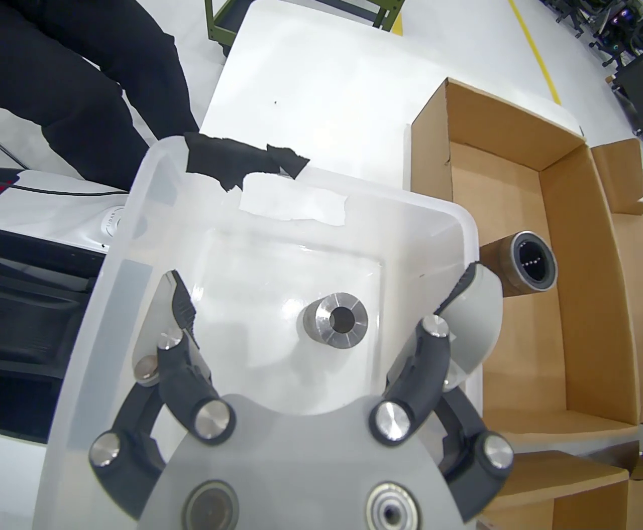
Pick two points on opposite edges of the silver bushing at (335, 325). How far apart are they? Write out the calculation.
Actual size ~ 3.7 cm
Edge pixels: (335, 292), (335, 347)
Size in the image = 347 - 292 = 55 px
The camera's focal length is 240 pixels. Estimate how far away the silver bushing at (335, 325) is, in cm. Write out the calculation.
Distance from the camera = focal length * actual size / size in the image = 240 * 3.7 / 55 = 16.1 cm
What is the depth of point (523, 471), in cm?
17.4
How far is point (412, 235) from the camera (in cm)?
18.4
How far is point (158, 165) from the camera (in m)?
0.126
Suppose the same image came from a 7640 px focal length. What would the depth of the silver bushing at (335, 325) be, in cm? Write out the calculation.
Distance from the camera = focal length * actual size / size in the image = 7640 * 3.7 / 55 = 514.0 cm
